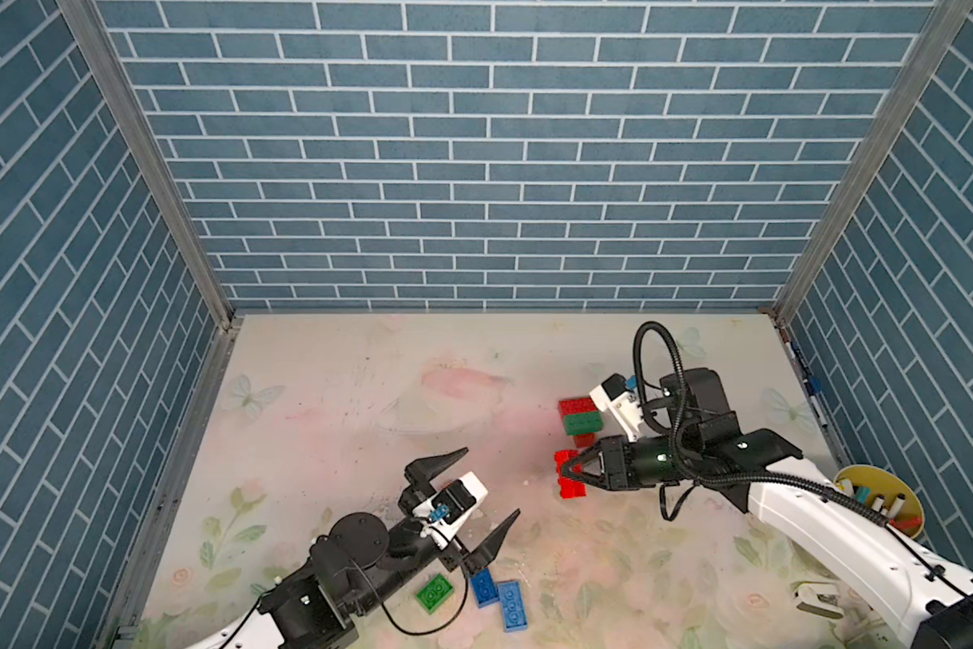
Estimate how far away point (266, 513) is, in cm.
95.8
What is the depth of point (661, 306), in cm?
127.1
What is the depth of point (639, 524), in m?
0.939
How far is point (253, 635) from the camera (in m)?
0.549
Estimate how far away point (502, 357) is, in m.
1.169
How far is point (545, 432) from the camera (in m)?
1.052
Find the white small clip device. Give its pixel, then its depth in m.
(811, 595), 0.844 m
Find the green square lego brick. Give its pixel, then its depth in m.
(433, 595), 0.852 m
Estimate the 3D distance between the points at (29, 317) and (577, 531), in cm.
80.7
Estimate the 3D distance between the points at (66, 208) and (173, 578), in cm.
54.9
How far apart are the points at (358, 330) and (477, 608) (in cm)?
61.6
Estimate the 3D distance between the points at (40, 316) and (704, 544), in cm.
98.8
